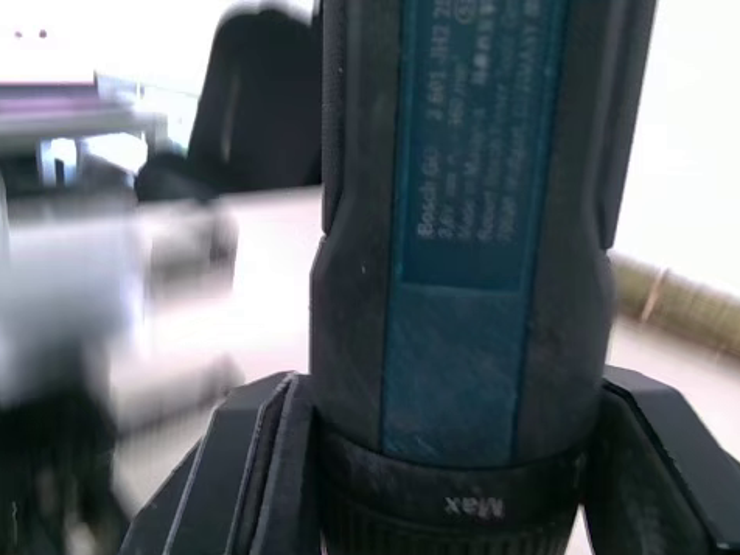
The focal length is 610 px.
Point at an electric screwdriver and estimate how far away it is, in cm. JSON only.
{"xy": [481, 115], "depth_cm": 6.0}
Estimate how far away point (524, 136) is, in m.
0.060
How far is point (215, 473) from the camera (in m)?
0.066
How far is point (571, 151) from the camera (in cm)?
6.1
